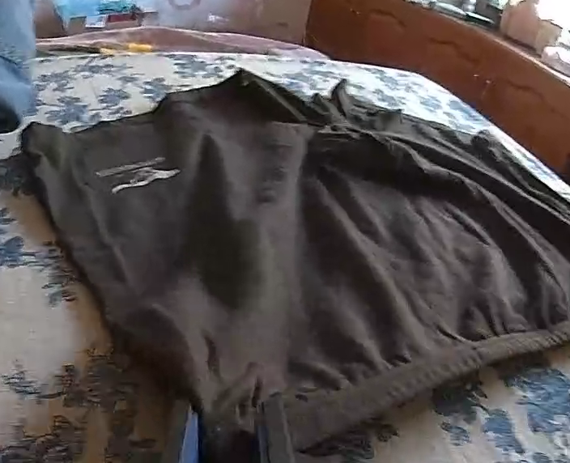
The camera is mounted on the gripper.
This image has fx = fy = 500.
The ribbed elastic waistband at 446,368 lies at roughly 0.192m from the camera.
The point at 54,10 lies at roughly 1.781m from the camera.
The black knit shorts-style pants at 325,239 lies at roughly 0.249m from the camera.
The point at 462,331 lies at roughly 0.222m from the camera.
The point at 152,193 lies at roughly 0.257m from the camera.
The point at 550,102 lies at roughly 1.353m from the camera.
